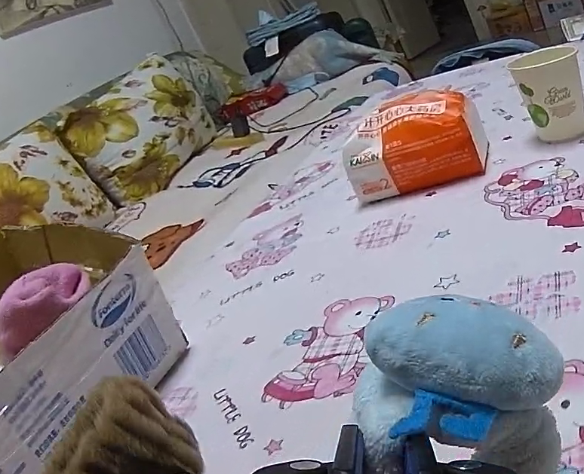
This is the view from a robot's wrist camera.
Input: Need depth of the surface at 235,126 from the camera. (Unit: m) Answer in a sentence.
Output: The surface at 235,126 sits about 1.68 m away.
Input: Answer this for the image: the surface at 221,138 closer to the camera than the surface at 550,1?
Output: yes
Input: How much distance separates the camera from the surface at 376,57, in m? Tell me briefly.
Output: 1.75 m, roughly.
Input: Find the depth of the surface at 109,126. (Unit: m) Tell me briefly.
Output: Roughly 1.36 m from the viewpoint.
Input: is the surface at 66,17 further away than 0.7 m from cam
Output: yes
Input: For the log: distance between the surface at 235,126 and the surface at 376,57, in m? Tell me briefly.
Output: About 0.50 m, straight-line.
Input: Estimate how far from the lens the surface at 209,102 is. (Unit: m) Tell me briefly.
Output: Maybe 1.73 m.
